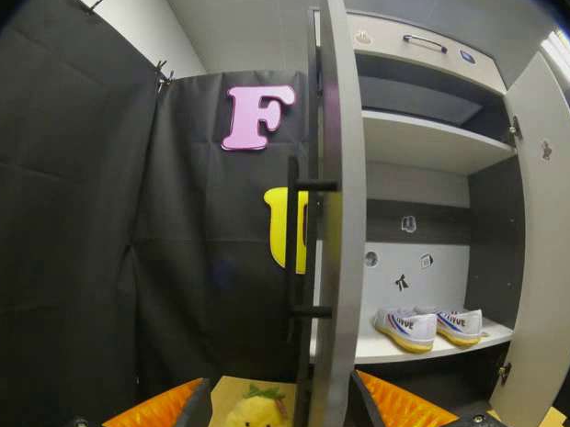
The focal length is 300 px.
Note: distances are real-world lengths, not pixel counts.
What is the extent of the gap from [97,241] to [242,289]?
63.4cm

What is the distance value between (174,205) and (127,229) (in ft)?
0.765

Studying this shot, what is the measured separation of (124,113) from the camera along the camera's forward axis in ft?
3.271

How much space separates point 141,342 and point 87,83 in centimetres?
125.8

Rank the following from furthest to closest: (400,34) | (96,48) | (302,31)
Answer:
(302,31) → (96,48) → (400,34)

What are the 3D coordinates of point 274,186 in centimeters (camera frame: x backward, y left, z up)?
(-124.8, 4.5, 13.0)

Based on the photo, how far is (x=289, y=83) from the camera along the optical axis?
1.312 metres

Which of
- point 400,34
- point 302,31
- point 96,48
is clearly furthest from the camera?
point 302,31

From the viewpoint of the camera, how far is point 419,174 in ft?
2.560

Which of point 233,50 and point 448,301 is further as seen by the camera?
point 233,50

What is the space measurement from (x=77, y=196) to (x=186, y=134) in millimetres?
594

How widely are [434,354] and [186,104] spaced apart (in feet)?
4.662

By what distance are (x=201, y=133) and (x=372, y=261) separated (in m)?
0.953

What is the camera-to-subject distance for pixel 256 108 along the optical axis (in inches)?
50.43

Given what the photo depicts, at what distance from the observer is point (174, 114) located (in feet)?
4.007

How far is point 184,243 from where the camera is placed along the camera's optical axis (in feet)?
3.867

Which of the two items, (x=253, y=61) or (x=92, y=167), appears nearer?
(x=92, y=167)

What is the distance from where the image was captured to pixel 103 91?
86.0 centimetres

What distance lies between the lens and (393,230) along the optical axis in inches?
29.93

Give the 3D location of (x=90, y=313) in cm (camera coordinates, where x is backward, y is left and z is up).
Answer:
(-82.6, 70.0, -38.9)

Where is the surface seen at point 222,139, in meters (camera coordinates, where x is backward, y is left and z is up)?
(-1.243, 0.270, 0.379)

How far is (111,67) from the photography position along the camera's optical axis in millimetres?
870

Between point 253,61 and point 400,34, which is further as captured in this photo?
point 253,61
